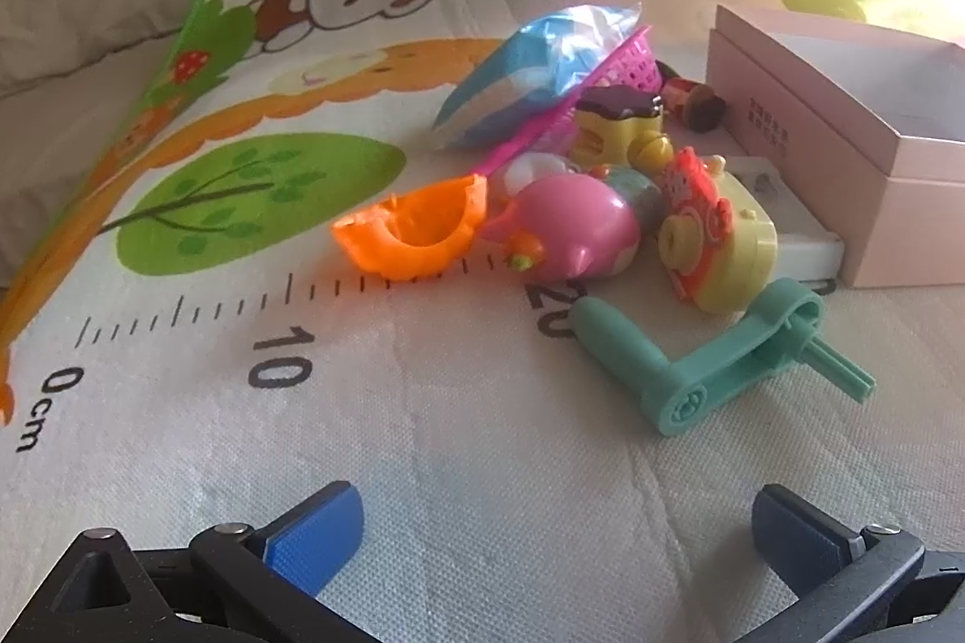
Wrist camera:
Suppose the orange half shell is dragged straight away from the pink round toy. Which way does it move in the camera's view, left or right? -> left
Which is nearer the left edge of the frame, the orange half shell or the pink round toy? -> the orange half shell
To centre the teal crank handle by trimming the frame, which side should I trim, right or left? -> left
